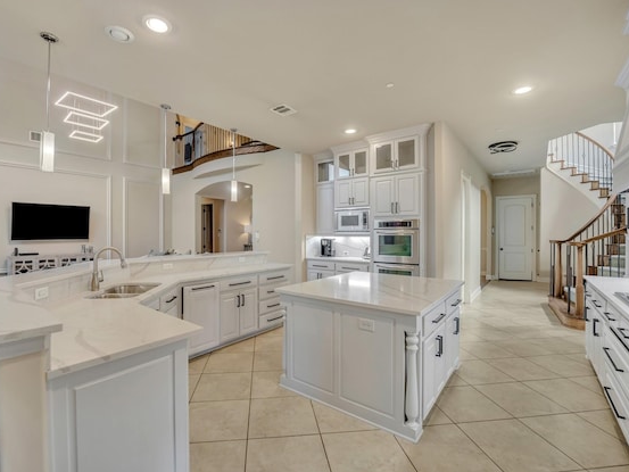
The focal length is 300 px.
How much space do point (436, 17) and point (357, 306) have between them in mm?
2111

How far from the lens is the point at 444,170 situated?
4315mm

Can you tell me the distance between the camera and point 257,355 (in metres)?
3.31

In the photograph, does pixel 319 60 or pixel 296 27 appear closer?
pixel 296 27

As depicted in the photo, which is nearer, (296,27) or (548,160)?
(296,27)

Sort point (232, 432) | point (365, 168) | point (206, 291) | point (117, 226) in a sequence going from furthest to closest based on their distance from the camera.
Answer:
point (117, 226) → point (365, 168) → point (206, 291) → point (232, 432)

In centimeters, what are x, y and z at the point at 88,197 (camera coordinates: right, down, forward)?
(-440, -75, 555)

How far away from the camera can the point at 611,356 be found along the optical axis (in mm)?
2282

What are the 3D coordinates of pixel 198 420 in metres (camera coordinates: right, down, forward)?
(-0.85, 1.34, 2.15)

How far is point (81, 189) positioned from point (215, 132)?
3197mm

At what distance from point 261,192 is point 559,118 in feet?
16.1

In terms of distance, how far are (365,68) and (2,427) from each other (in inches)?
127

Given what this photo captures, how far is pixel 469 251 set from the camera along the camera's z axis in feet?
19.6

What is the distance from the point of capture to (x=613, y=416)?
2.36m

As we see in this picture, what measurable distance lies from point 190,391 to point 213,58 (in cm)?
288

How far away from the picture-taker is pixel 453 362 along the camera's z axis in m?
2.86

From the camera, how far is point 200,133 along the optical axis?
7901mm

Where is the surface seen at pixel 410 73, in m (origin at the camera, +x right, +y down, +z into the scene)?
(0.90, -1.55, 2.93)

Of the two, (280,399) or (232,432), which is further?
(280,399)

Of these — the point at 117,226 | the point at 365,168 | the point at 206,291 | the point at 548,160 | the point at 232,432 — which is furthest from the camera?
the point at 548,160

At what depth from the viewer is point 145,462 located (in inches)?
48.2

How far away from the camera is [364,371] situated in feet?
7.01

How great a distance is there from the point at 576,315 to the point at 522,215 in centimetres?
499
